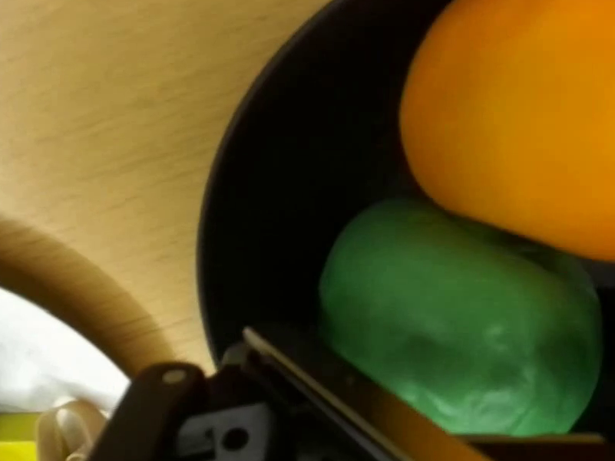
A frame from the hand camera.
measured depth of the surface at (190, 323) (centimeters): 22.4
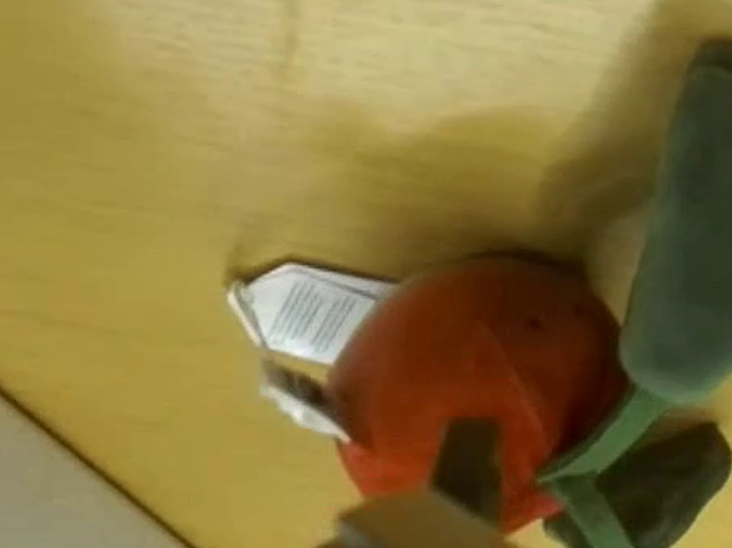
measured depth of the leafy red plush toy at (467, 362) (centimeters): 28.7
